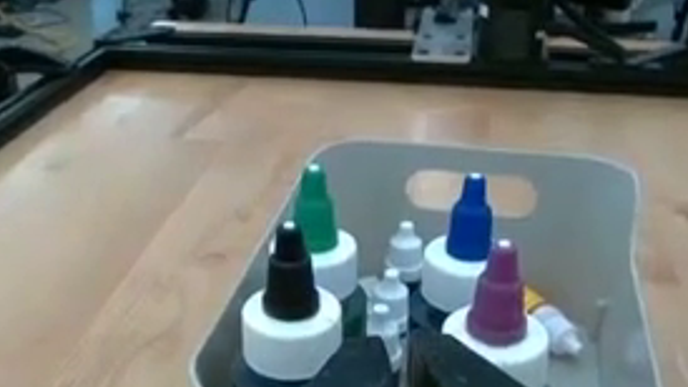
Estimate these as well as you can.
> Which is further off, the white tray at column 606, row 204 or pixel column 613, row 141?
pixel column 613, row 141
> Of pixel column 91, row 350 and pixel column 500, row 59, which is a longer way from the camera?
pixel column 500, row 59
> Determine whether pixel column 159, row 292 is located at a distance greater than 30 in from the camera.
nope
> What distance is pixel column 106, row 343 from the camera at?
14.7 in
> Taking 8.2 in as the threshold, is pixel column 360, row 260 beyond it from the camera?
yep
